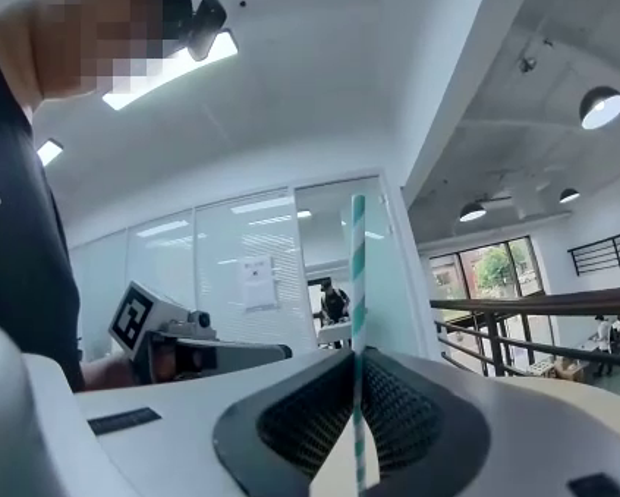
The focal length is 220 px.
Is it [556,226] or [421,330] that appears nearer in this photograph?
[421,330]

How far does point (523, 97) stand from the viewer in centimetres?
184.6

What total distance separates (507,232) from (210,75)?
6.409m

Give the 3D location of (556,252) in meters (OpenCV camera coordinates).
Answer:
(6.639, 0.239, 3.726)

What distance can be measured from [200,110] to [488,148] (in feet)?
14.978

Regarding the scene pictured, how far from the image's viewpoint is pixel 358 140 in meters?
2.109

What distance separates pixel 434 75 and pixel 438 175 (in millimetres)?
3307

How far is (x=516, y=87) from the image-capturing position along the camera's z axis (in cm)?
172.8

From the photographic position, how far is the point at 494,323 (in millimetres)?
968

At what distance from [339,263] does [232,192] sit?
2.508 m

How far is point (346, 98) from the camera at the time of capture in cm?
221.3

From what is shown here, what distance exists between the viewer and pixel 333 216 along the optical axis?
2499mm

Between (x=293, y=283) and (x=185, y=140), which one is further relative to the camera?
(x=185, y=140)

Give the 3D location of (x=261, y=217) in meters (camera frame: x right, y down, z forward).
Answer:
(-0.463, -0.287, 2.113)

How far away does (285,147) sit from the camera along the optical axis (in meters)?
2.252

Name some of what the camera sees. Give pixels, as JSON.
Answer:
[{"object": "straw", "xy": [355, 283]}]

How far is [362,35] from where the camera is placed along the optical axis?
154.0 centimetres
